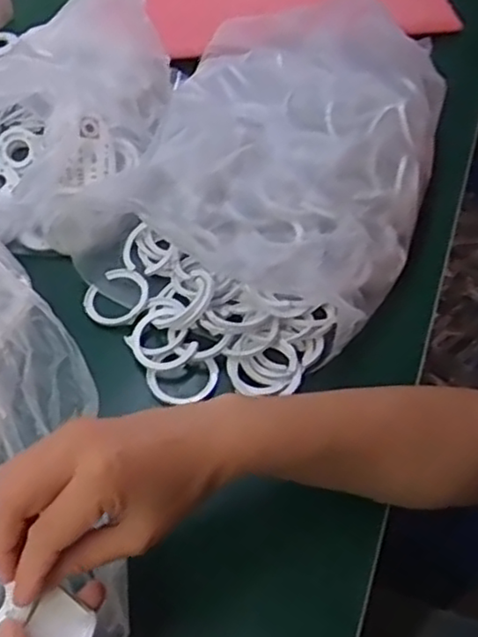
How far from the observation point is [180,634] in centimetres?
41.0

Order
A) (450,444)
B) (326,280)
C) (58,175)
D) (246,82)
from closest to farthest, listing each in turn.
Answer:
(450,444) → (326,280) → (58,175) → (246,82)

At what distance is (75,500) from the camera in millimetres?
315

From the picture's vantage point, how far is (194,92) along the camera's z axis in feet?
2.02

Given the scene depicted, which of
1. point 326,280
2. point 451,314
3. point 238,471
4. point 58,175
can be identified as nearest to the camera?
point 238,471

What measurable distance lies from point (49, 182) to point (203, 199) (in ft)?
0.42

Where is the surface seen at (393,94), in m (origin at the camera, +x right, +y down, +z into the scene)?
(0.126, -0.183, 0.564)

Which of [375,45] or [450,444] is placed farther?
[375,45]

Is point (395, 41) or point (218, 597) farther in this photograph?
point (395, 41)

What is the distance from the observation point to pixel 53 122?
54.1cm

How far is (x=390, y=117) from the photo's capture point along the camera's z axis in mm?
547

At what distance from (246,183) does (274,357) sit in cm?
14.0

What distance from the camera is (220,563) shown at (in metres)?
0.43

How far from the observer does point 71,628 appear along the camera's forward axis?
1.119 feet

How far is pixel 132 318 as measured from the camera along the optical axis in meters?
0.53

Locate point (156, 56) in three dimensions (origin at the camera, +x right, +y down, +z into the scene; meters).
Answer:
(-0.076, -0.239, 0.614)

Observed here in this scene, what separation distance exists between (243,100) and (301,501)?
352 millimetres

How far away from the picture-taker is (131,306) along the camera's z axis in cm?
53.8

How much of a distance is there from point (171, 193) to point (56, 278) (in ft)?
0.39

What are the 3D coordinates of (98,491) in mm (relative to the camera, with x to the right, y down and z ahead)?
(-66, 80, 315)

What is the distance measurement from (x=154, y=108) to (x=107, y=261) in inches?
6.00

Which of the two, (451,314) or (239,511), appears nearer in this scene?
(239,511)

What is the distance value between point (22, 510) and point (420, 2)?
661 millimetres
